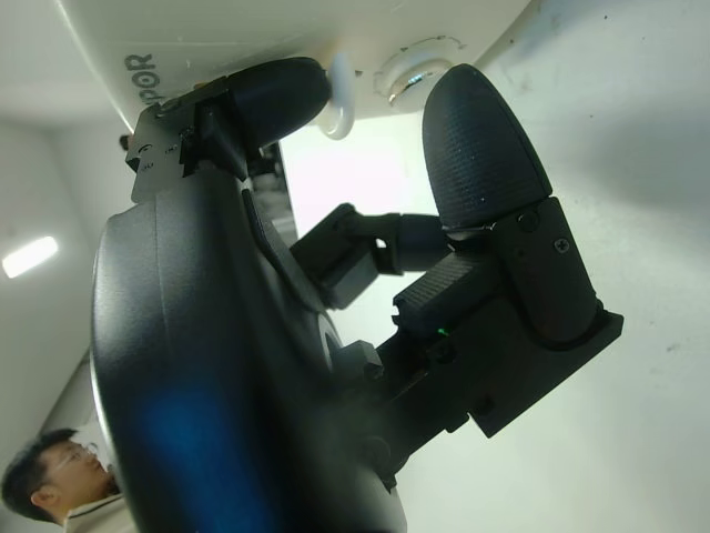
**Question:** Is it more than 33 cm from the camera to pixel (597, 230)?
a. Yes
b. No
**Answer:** b.

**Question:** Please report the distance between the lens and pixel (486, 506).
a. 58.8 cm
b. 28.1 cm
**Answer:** b.

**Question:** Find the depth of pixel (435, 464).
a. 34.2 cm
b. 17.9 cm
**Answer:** a.

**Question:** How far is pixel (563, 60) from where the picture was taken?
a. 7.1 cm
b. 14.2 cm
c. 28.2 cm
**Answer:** b.

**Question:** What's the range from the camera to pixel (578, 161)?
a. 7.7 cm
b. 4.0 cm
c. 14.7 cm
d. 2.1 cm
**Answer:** c.

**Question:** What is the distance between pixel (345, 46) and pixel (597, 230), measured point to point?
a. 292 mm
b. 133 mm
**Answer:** b.

